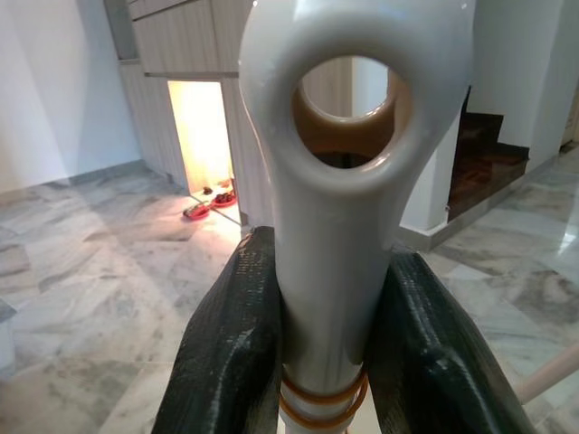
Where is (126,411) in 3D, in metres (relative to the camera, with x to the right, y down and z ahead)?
(-0.428, 0.505, 0.941)

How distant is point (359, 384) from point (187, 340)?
0.041 metres

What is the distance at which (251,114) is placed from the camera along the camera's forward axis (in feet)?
0.202

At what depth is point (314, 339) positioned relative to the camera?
7.1 cm

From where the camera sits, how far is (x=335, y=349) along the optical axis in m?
0.072

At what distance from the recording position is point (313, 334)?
2.76 inches

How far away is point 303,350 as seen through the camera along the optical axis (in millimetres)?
74

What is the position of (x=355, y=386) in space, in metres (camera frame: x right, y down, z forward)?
(0.014, 0.040, 0.085)

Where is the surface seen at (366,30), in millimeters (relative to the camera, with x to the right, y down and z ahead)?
(10, -26, 51)

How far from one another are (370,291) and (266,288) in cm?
1.9

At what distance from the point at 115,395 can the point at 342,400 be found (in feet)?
3.638

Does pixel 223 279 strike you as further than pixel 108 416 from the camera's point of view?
No

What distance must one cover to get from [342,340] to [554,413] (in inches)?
44.20

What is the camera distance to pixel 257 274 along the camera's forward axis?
0.074 m

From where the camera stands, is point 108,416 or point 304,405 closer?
point 304,405

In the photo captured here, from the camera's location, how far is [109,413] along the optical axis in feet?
3.076

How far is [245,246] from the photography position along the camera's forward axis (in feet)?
0.295

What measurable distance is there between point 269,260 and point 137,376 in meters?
1.139

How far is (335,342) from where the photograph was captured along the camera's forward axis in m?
0.071

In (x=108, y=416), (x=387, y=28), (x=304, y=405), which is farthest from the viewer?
(x=108, y=416)

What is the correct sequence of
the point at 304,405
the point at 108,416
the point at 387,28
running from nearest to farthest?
the point at 387,28
the point at 304,405
the point at 108,416

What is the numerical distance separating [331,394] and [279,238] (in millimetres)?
41

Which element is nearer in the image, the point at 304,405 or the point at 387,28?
the point at 387,28
